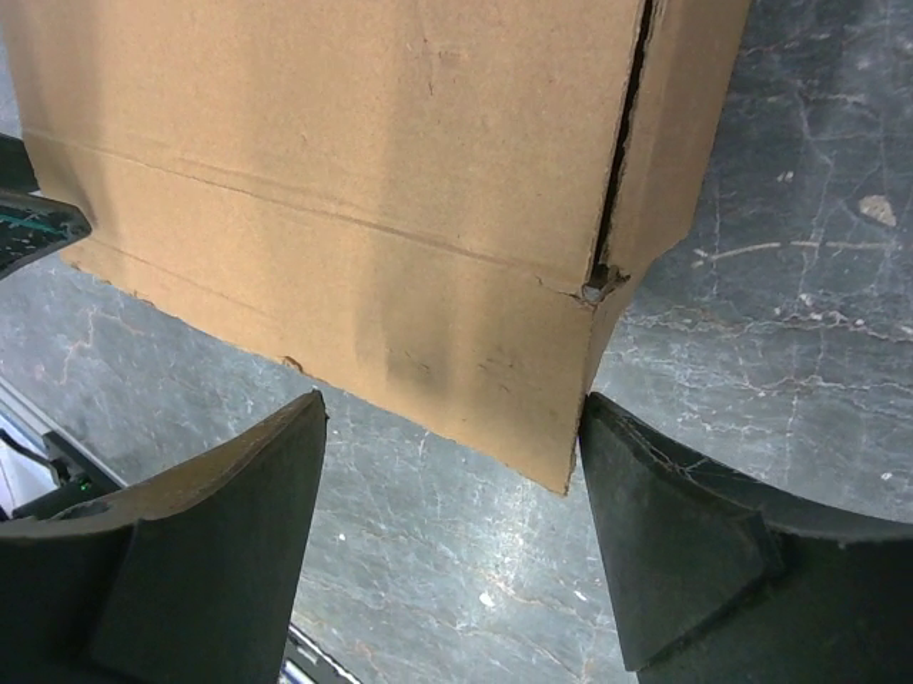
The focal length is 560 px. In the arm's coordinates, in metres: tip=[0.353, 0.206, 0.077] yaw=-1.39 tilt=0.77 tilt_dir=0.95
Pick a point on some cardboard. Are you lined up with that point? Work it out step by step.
Cardboard: at (417, 200)
Going straight down, the gripper lands at: (449, 406)
Gap right in the image ≈ -0.001 m
Gap up in the image ≈ 0.054 m
Image right, in the arm's axes = (cos(yaw), sin(yaw)) = (cos(-1.39), sin(-1.39)) = (0.180, -0.984)
Image up, in the arm's axes = (-sin(yaw), cos(yaw)) = (0.984, 0.180)
Move = gap right × image right + gap up × image up = -0.001 × (0.180, -0.984) + 0.054 × (0.984, 0.180) = (0.053, 0.011) m
New position = tip + move = (0.353, 0.206) + (0.053, 0.011) = (0.406, 0.217) m
Length of the move = √(0.053² + 0.011²) = 0.054 m
Lined up (within 0.02 m)? 0.054 ≥ 0.02, so no
